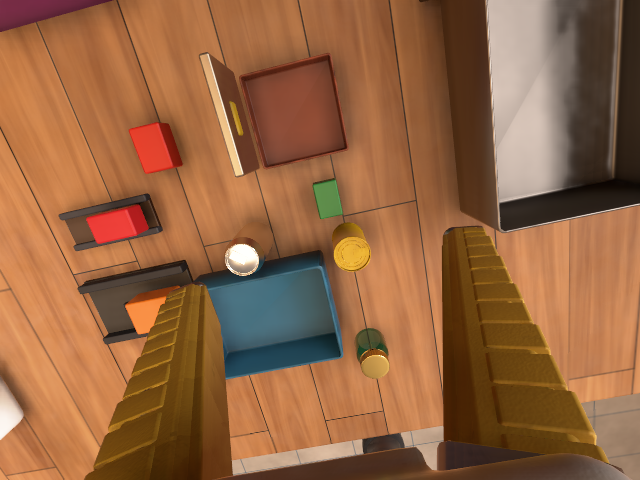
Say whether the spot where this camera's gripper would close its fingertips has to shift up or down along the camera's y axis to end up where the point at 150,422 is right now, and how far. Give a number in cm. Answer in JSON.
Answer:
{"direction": "down", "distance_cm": 2.3}

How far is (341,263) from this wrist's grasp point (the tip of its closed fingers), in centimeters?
33.0

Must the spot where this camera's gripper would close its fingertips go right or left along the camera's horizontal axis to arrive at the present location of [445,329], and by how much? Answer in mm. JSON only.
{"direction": "right", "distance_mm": 32}

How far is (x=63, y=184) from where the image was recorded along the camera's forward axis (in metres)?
0.547

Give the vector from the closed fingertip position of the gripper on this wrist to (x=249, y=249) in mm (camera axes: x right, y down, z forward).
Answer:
(-105, -7, 289)

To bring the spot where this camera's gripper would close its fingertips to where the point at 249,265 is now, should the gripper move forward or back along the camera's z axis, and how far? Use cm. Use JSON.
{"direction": "forward", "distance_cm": 29.6}

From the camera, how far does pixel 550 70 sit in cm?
48.5

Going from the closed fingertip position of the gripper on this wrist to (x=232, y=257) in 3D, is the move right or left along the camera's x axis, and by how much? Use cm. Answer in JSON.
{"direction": "left", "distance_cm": 13.0}

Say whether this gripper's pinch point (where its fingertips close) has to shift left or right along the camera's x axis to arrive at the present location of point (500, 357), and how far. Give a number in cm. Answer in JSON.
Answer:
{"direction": "right", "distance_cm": 3.7}

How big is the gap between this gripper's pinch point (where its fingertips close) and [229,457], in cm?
9.2

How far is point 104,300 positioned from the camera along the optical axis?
1.976 ft

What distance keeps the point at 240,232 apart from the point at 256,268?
2.78 inches

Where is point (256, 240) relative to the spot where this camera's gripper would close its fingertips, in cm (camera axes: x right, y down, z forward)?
(-9.7, -2.0, 30.3)

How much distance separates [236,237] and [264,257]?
0.051 metres

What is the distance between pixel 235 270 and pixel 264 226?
106 millimetres

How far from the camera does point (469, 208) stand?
0.510 m

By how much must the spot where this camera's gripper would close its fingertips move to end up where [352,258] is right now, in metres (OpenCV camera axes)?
(0.047, 0.008, 0.325)

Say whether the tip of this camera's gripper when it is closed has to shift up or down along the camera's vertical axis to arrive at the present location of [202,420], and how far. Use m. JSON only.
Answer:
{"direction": "down", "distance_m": 0.023}

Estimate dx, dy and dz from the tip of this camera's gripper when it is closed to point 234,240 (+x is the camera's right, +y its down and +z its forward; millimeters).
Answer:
(-128, -20, 295)

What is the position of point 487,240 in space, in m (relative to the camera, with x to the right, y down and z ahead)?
(0.069, 0.000, 0.130)
